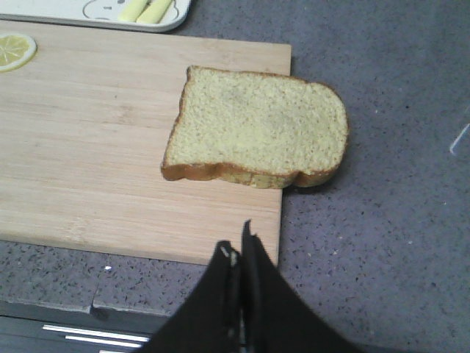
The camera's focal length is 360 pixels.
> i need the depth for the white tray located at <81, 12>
~43.0 centimeters.
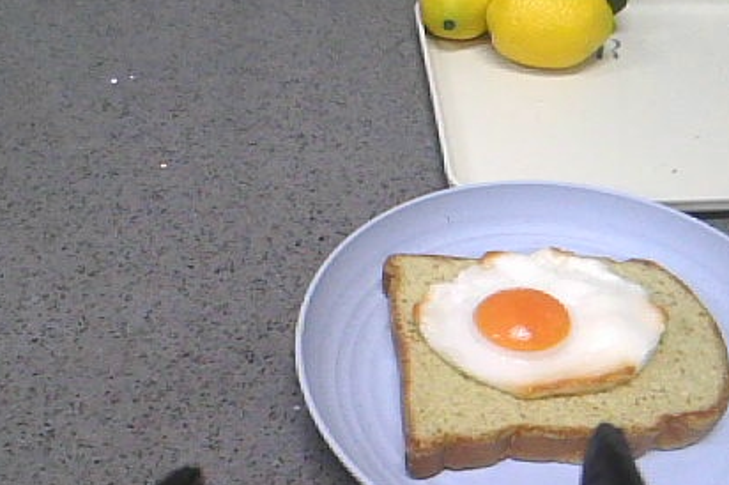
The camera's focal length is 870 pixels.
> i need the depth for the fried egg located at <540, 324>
~36.3 centimeters.
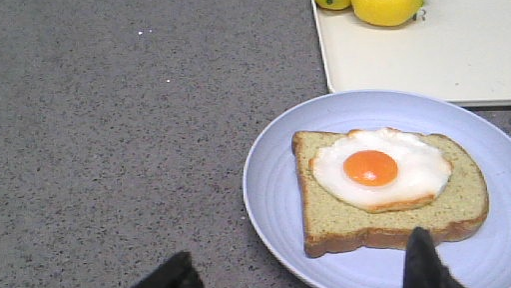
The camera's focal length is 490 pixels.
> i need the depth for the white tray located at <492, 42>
~57.5 centimeters.
